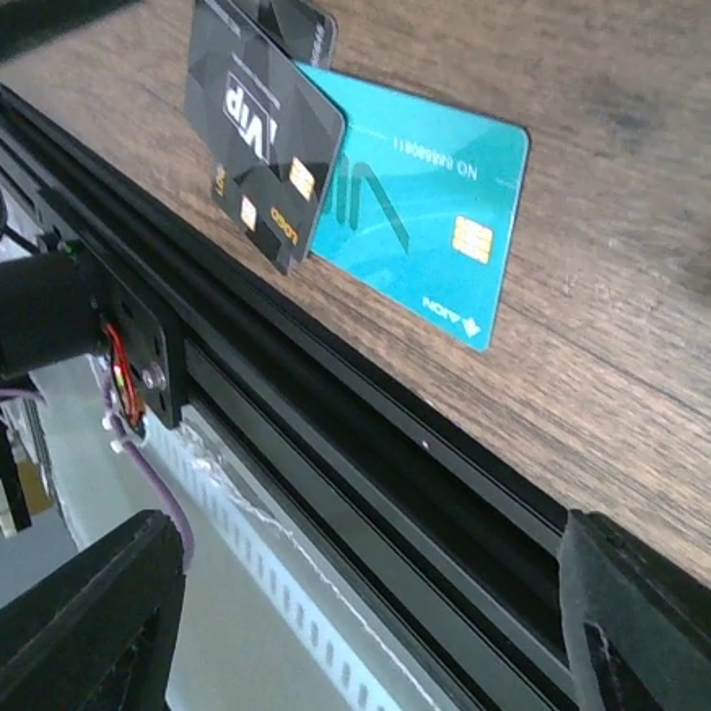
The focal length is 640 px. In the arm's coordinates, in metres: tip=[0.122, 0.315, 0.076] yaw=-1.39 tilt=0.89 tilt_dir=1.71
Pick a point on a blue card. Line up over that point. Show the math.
Blue card: pixel (427, 178)
Going straight down, the gripper lands at: (608, 410)
Error right in the picture ≈ -0.053 m
Error up in the picture ≈ 0.040 m
Picture right, in the arm's axes = (cos(yaw), sin(yaw)) = (cos(-1.39), sin(-1.39)) = (0.180, -0.984)
Picture up, in the arm's axes = (-sin(yaw), cos(yaw)) = (0.984, 0.180)
Move = error right × picture right + error up × picture up = -0.053 × (0.180, -0.984) + 0.040 × (0.984, 0.180) = (0.030, 0.059) m
Target = tip + move = (0.122, 0.315) + (0.030, 0.059) = (0.152, 0.374) m
Distance to move = √(0.030² + 0.059²) = 0.066 m
Lined up to begin with (within 0.02 m)? 0.066 ≥ 0.02, so no
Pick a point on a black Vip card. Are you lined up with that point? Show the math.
Black Vip card: pixel (264, 121)
Going straight down, the gripper lands at: (608, 410)
Error right in the picture ≈ -0.124 m
Error up in the picture ≈ 0.048 m
Picture right, in the arm's axes = (cos(yaw), sin(yaw)) = (cos(-1.39), sin(-1.39)) = (0.180, -0.984)
Picture up, in the arm's axes = (-sin(yaw), cos(yaw)) = (0.984, 0.180)
Move = error right × picture right + error up × picture up = -0.124 × (0.180, -0.984) + 0.048 × (0.984, 0.180) = (0.025, 0.131) m
Target = tip + move = (0.122, 0.315) + (0.025, 0.131) = (0.147, 0.446) m
Distance to move = √(0.025² + 0.131²) = 0.133 m
Lined up (within 0.02 m)? 0.133 ≥ 0.02, so no
